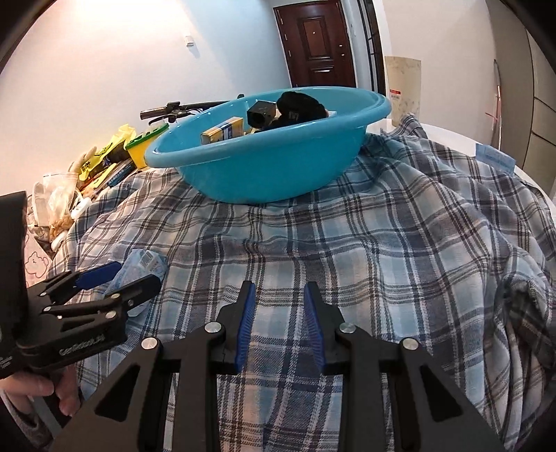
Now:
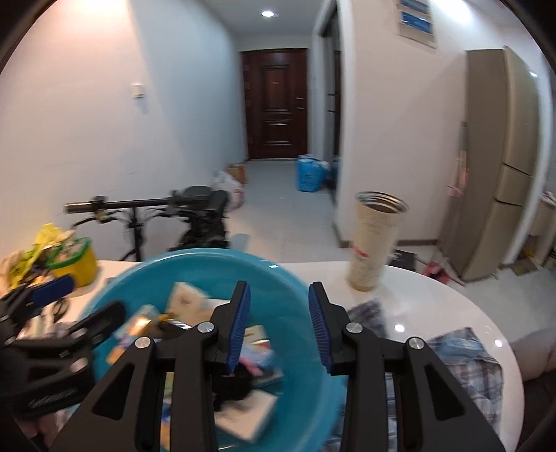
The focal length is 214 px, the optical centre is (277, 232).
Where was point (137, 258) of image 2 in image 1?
hidden
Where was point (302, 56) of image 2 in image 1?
[336, 7]
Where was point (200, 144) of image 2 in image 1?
[250, 86]
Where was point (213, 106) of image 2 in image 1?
[257, 54]
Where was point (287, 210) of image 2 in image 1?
hidden
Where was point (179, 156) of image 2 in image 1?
[232, 94]
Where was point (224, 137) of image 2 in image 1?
[272, 82]
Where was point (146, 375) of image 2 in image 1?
on the gripper
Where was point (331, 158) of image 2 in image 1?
hidden
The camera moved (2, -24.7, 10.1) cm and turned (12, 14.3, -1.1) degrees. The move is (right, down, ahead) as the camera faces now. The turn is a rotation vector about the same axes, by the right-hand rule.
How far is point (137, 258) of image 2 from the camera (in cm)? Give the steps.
Same point in image 1: hidden, so can't triangulate
Depth by eye ~ 61.3 cm
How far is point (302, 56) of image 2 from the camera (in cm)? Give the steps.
Same point in image 1: (336, 7)
Lens distortion: too large to triangulate
Depth by eye ~ 276.7 cm
